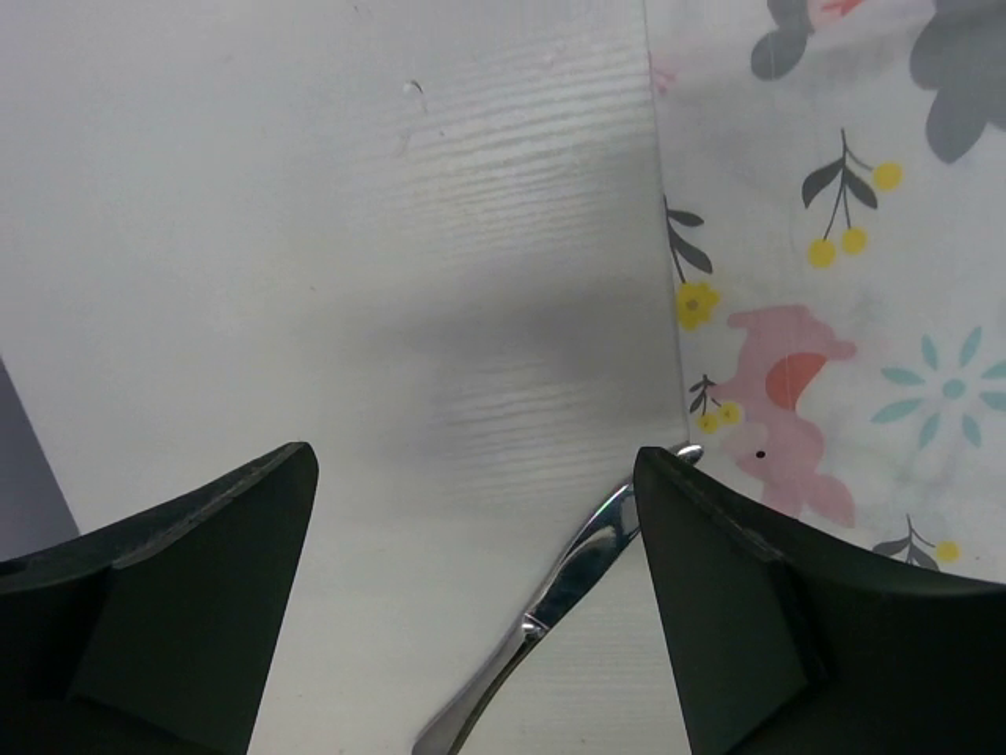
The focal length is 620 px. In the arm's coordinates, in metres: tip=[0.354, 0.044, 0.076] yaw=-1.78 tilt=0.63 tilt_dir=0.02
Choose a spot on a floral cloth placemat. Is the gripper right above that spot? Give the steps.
Floral cloth placemat: at (833, 137)
Going straight down, the gripper lands at: (509, 392)
Gap right in the picture ≈ 0.090 m
Gap up in the picture ≈ 0.078 m
Picture right, in the arm's axes = (cos(yaw), sin(yaw)) = (cos(-1.78), sin(-1.78)) = (-0.208, -0.978)
Picture up, in the arm's axes = (-sin(yaw), cos(yaw)) = (0.978, -0.208)
Move = gap right · picture right + gap up · picture up = 0.090 · (-0.208, -0.978) + 0.078 · (0.978, -0.208) = (0.058, -0.104) m
Goal = tip + move = (0.354, 0.044) + (0.058, -0.104) = (0.412, -0.060) m
Length of the move = √(0.058² + (-0.104)²) = 0.119 m
Lined up (within 0.02 m)? 0.119 ≥ 0.02, so no
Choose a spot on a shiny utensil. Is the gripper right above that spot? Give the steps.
Shiny utensil: at (609, 530)
Going straight down, the gripper lands at: (509, 392)
Gap right in the picture ≈ 0.036 m
Gap up in the picture ≈ -0.049 m
Picture right, in the arm's axes = (cos(yaw), sin(yaw)) = (cos(-1.78), sin(-1.78)) = (-0.208, -0.978)
Picture up, in the arm's axes = (-sin(yaw), cos(yaw)) = (0.978, -0.208)
Move = gap right · picture right + gap up · picture up = 0.036 · (-0.208, -0.978) + (-0.049) · (0.978, -0.208) = (-0.055, -0.025) m
Goal = tip + move = (0.354, 0.044) + (-0.055, -0.025) = (0.299, 0.019) m
Length of the move = √((-0.055)² + (-0.025)²) = 0.060 m
Lined up (within 0.02 m)? 0.060 ≥ 0.02, so no
